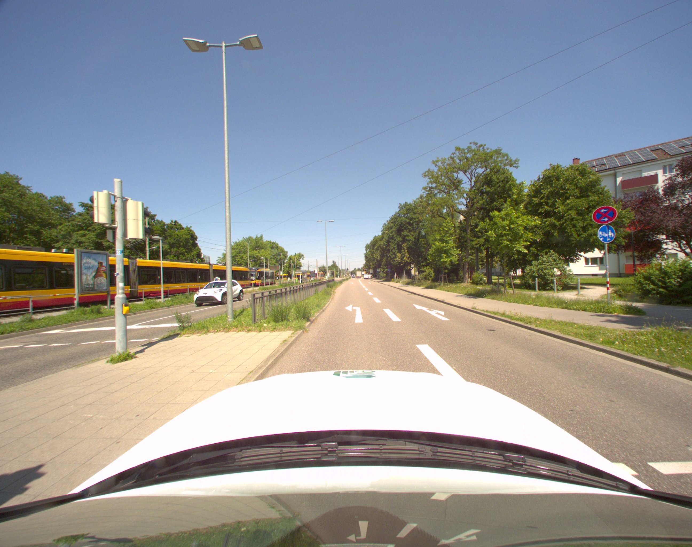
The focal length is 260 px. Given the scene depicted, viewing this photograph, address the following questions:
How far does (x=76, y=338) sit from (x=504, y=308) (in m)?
14.4

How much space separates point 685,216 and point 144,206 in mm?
30824

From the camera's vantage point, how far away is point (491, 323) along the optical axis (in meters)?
8.00

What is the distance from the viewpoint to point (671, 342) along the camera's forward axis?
15.1 ft

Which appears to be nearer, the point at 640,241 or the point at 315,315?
the point at 315,315

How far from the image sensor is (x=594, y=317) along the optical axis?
25.0 ft

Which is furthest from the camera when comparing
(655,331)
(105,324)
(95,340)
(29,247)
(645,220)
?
(645,220)

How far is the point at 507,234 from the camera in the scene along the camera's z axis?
1331cm

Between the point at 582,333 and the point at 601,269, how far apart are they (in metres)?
41.5

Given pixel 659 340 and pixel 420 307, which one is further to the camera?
pixel 420 307

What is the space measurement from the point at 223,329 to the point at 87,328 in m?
6.90

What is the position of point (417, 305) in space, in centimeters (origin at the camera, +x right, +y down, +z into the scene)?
(333, 163, 1291)

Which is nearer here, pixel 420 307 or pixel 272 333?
pixel 272 333

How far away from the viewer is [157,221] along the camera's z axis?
5531 centimetres

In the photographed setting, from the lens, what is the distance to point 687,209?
1982 centimetres

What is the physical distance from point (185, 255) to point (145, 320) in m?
55.1

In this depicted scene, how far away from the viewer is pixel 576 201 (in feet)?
61.3

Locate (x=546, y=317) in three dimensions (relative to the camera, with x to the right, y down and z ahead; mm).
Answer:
(5733, 1321, 7590)

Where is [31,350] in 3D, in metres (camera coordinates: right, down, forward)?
(-7.92, 1.91, 6.43)

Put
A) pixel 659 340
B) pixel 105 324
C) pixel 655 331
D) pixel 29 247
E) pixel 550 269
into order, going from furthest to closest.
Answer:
pixel 550 269
pixel 29 247
pixel 105 324
pixel 655 331
pixel 659 340

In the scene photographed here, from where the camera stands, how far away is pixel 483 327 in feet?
24.1

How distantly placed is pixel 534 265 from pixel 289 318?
62.8ft

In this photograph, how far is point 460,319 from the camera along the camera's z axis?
859cm
